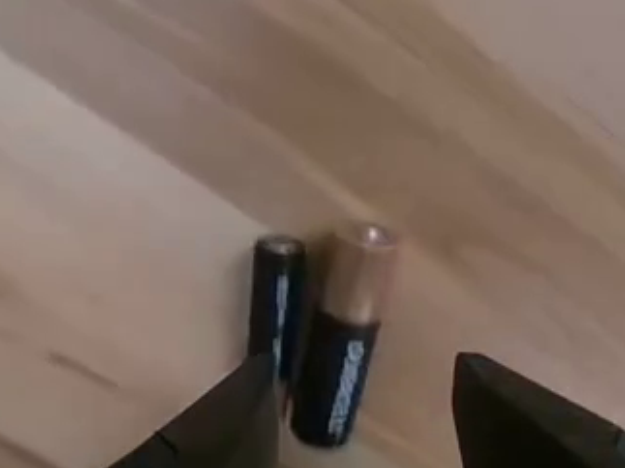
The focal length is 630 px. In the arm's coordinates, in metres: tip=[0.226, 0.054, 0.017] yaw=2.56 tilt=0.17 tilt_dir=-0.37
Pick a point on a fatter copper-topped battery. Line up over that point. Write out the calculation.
Fatter copper-topped battery: at (343, 341)
Where the gripper would land: (377, 324)
Gap right in the image ≈ -0.006 m
Gap up in the image ≈ -0.003 m
Image right, in the arm's axes = (cos(yaw), sin(yaw)) = (cos(2.56), sin(2.56)) = (-0.836, 0.549)
Image up, in the arm's axes = (-sin(yaw), cos(yaw)) = (-0.549, -0.836)
Move = gap right · image right + gap up · image up = -0.006 · (-0.836, 0.549) + (-0.003) · (-0.549, -0.836) = (0.007, -0.001) m
Target = tip + move = (0.226, 0.054) + (0.007, -0.001) = (0.233, 0.053) m
Length of the move = √(0.007² + (-0.001)²) = 0.007 m
Already lined up (within 0.02 m)? 0.007 < 0.02, so yes
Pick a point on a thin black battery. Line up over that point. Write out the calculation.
Thin black battery: at (277, 300)
Where the gripper would land: (377, 324)
Gap right in the image ≈ -0.021 m
Gap up in the image ≈ 0.004 m
Image right, in the arm's axes = (cos(yaw), sin(yaw)) = (cos(2.56), sin(2.56)) = (-0.836, 0.549)
Image up, in the arm's axes = (-sin(yaw), cos(yaw)) = (-0.549, -0.836)
Move = gap right · image right + gap up · image up = -0.021 · (-0.836, 0.549) + 0.004 · (-0.549, -0.836) = (0.015, -0.015) m
Target = tip + move = (0.226, 0.054) + (0.015, -0.015) = (0.241, 0.039) m
Length of the move = √(0.015² + (-0.015)²) = 0.021 m
Already lined up (within 0.02 m)? 0.021 ≥ 0.02, so no
